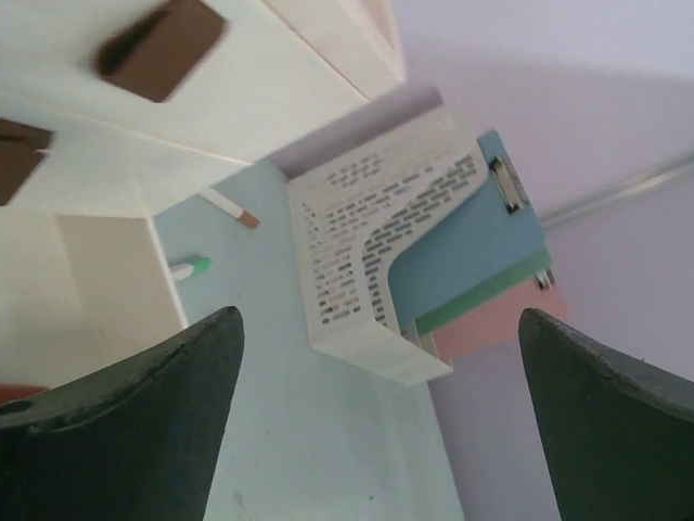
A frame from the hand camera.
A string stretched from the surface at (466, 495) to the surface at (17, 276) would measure 33 inches.
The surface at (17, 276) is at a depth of 11 inches.
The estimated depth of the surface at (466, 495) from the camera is 34 inches.
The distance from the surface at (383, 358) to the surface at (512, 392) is 15 inches.
